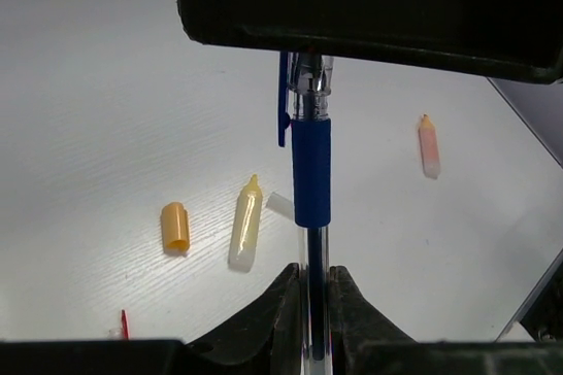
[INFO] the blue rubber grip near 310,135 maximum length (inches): 1
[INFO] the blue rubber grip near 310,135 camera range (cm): 10
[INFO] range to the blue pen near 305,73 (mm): 91
